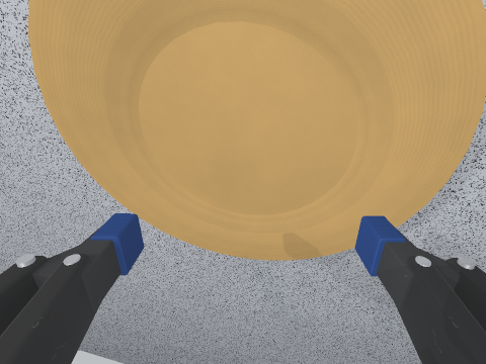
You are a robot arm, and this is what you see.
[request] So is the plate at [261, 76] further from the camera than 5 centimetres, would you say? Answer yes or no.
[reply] Yes
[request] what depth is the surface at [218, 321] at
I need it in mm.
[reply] 412 millimetres
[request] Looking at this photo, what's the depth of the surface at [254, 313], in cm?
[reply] 35.7 centimetres
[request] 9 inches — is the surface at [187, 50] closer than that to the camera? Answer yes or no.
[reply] Yes
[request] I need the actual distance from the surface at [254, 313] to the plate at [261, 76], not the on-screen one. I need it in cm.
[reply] 34.6 centimetres
